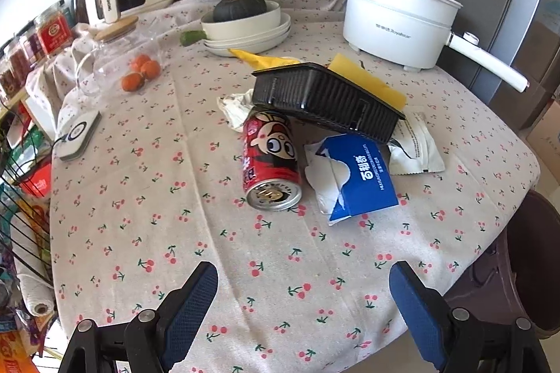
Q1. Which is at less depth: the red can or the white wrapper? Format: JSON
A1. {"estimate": "red can"}

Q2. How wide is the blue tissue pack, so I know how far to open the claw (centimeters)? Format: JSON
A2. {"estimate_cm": 7.5}

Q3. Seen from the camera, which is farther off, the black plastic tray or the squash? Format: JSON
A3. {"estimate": "squash"}

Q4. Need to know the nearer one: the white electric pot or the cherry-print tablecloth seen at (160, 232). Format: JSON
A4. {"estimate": "cherry-print tablecloth"}

